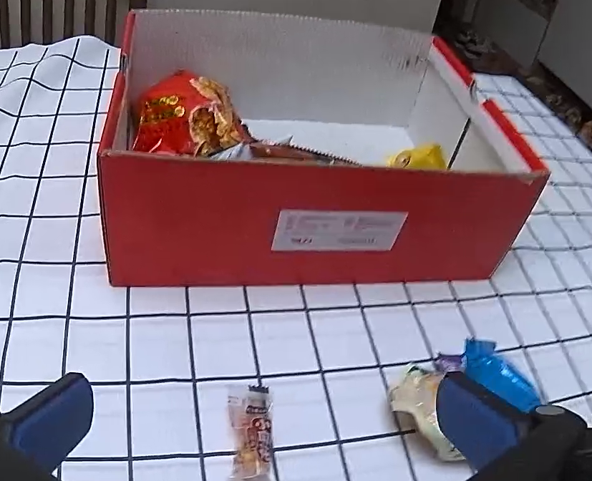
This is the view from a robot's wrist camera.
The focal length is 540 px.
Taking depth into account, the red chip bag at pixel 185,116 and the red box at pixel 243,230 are one hundred thirty-three millimetres apart.
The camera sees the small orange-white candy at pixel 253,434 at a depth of two hundred eighty-one millimetres.
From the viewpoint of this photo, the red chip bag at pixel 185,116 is three hundred ninety-nine millimetres away.
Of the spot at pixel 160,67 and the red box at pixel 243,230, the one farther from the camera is the spot at pixel 160,67.
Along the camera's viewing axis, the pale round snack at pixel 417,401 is two hundred seventy-nine millimetres out.
